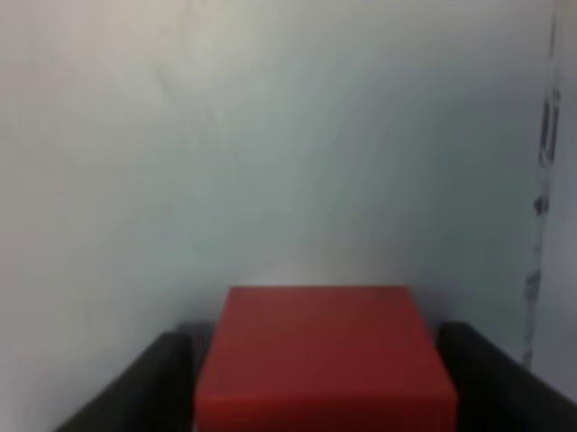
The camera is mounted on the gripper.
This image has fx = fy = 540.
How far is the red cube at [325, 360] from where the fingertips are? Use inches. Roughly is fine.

Approx. 1 inch

